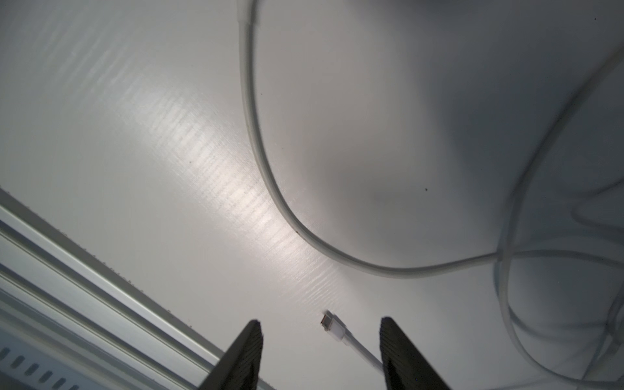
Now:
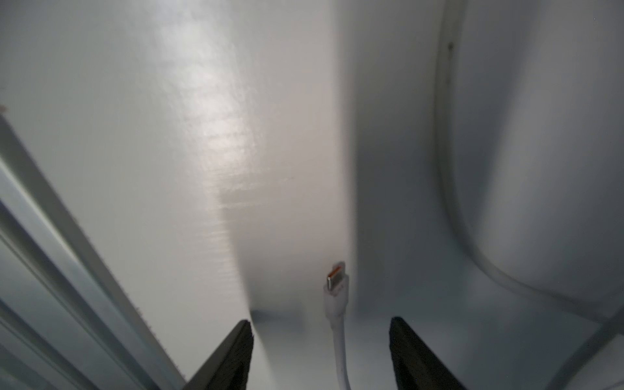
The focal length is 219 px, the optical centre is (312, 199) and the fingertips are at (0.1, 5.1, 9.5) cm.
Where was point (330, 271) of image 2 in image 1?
[322, 319]
